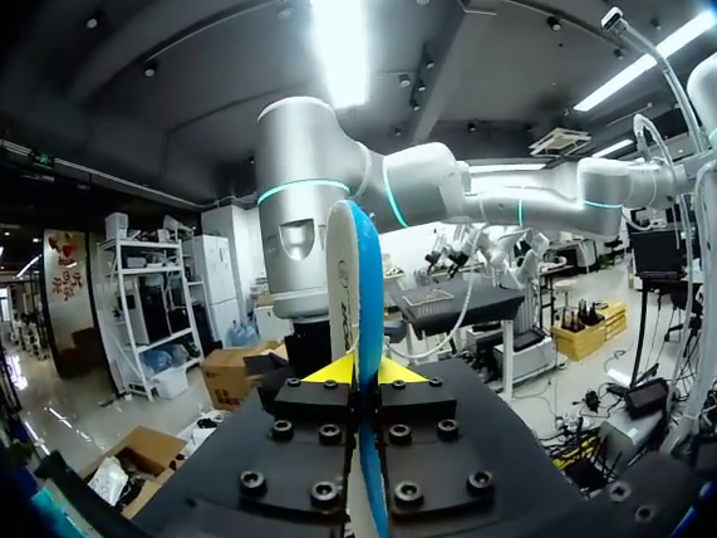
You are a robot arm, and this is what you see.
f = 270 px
(1) Is point (212, 301) or point (417, 84) the nearer one?
Solution: point (417, 84)
(2) Give the depth of point (195, 340) relative to the camera. Roughly is fine. Write numbers in words.
Solution: ten feet
(3) Which lies at the greater depth: point (533, 353) or point (369, 79)?
Solution: point (369, 79)
